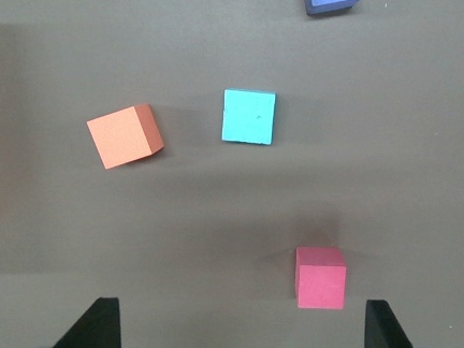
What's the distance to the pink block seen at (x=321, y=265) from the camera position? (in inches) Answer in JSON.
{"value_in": 20.5}
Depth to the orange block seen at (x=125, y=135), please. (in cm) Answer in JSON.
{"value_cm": 48.2}
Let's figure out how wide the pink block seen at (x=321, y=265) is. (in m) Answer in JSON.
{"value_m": 0.062}
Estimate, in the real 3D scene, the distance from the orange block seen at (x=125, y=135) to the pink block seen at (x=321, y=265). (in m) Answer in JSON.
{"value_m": 0.285}
